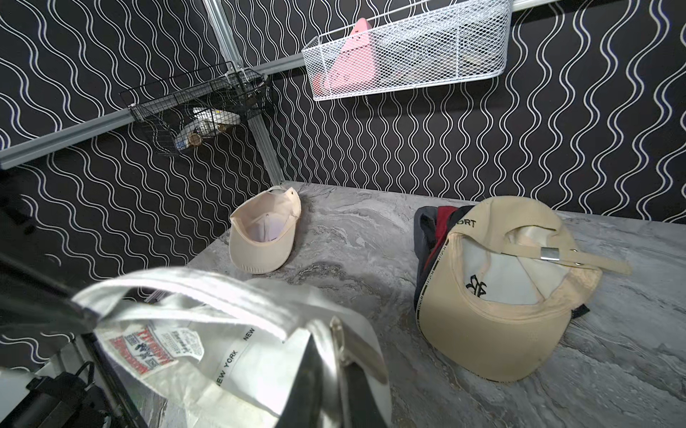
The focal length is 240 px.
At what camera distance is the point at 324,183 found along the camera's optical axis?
0.958 m

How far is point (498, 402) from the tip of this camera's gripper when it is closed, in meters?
0.364

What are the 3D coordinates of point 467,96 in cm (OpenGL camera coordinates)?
(30.7, 24.0, -54.6)

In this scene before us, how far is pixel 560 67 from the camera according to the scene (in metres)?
0.444

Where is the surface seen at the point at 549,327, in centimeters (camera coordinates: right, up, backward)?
(28.7, -14.5, -31.6)

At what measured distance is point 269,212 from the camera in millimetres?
759

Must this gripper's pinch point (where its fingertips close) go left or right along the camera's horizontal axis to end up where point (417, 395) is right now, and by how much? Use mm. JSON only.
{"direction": "right", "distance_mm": 121}

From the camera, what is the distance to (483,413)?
0.311 meters

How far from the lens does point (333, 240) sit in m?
0.652

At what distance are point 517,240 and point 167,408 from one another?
2.101 feet

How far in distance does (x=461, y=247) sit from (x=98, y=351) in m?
0.777

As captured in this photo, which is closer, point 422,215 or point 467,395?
point 467,395

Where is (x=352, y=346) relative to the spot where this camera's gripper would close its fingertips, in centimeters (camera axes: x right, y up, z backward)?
(0.6, 0.7, 1.3)

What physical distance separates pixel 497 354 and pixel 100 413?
64.3 centimetres

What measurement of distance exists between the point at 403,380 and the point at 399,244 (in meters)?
0.281

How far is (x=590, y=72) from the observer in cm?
42.8

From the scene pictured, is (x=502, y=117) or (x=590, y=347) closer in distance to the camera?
(x=590, y=347)

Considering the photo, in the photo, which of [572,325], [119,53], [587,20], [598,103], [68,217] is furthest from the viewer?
[119,53]

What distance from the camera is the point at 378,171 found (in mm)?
782

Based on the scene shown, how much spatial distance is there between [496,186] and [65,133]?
3.326 feet

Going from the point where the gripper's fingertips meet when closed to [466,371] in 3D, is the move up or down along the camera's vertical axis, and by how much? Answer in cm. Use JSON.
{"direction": "down", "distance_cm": 17.2}

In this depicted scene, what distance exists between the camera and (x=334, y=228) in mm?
696

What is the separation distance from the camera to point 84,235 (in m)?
0.580

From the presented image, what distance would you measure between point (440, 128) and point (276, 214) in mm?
515

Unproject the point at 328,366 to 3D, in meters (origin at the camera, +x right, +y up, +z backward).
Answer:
(-0.001, -0.046, -0.075)

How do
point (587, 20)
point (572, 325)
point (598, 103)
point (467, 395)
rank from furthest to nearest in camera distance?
point (598, 103) > point (587, 20) > point (572, 325) > point (467, 395)

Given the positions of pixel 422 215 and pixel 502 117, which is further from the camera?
pixel 502 117
